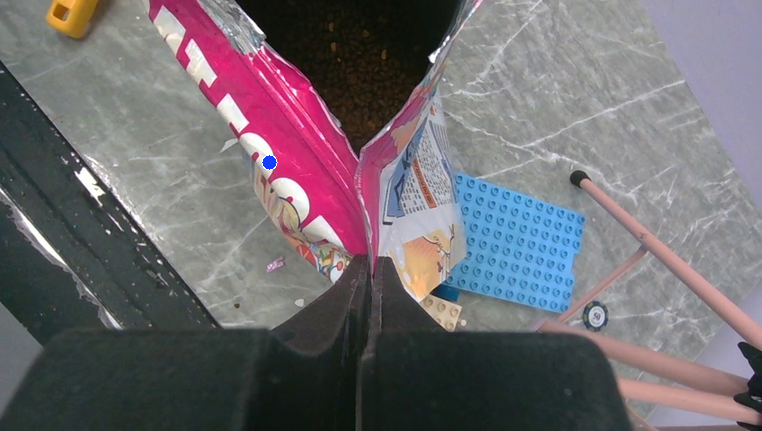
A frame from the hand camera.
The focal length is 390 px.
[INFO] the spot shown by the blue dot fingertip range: 5.7 cm
